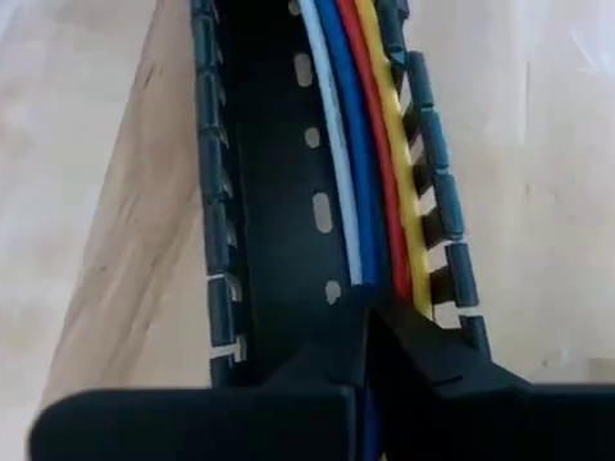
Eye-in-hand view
Q1. depth from camera for the point at (592,281)
A1. Roughly 116 millimetres

Q2. The point at (592,281) to the slotted channel @ (267,192), how far?
A2. Roughly 99 millimetres

Q3. Guess how far the slotted channel @ (267,192) is from the lens.
A3. Roughly 120 millimetres

Q4. I want to know how far the point at (281,222) is from the camera.
A4. Roughly 118 millimetres

Q5. The point at (45,355) — depth?
A5. Roughly 115 millimetres

